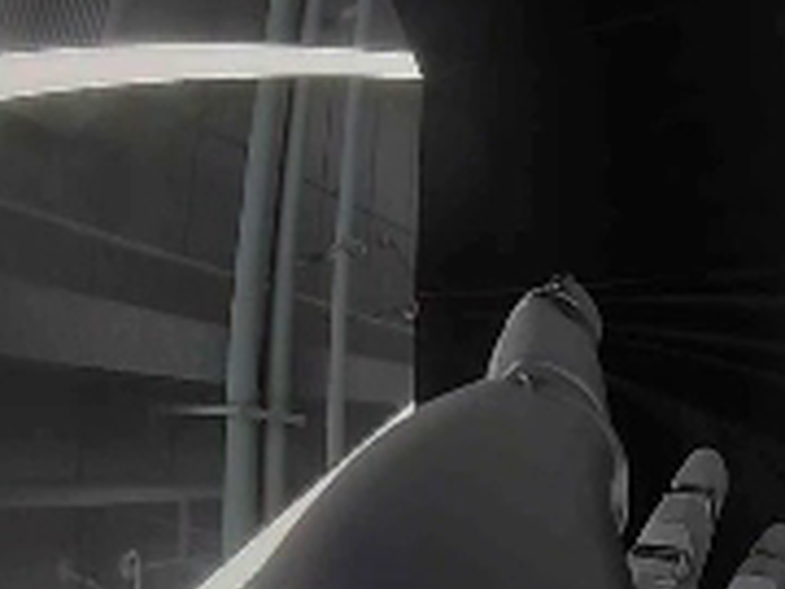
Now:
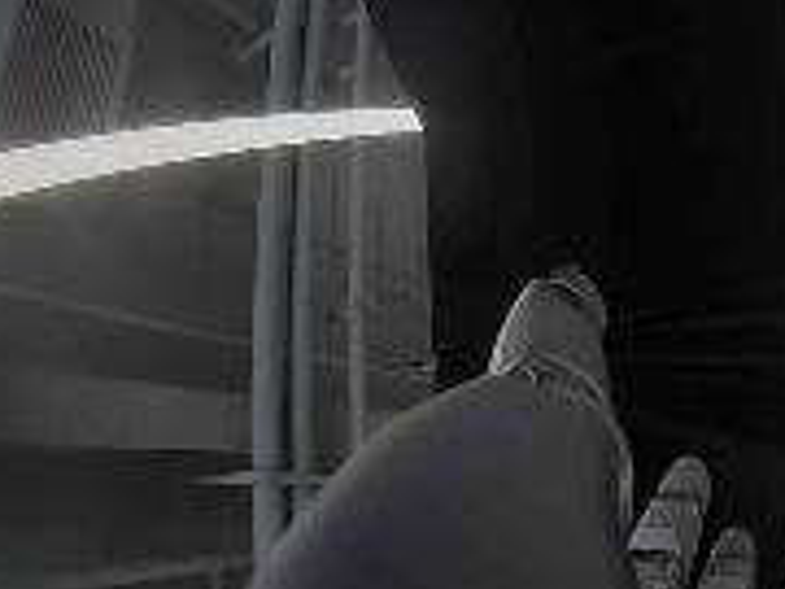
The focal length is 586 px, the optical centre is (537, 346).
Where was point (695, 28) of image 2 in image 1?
[702, 2]
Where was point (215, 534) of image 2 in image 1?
[186, 463]
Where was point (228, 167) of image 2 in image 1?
[222, 95]
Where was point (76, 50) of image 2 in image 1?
out of view
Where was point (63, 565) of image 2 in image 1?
[31, 481]
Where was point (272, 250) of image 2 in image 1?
[261, 183]
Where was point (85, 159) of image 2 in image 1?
[76, 70]
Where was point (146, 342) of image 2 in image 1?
[127, 264]
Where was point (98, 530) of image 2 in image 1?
[68, 449]
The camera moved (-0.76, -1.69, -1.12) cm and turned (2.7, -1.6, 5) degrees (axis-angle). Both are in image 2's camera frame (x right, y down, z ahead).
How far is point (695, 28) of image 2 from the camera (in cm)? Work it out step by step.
In image 1: (702, 2)
Lens distortion: too large to triangulate
Depth by eye ≈ 142.8 cm
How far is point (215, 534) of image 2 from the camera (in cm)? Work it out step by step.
In image 1: (186, 463)
Lens distortion: too large to triangulate
Depth by eye ≈ 222.9 cm
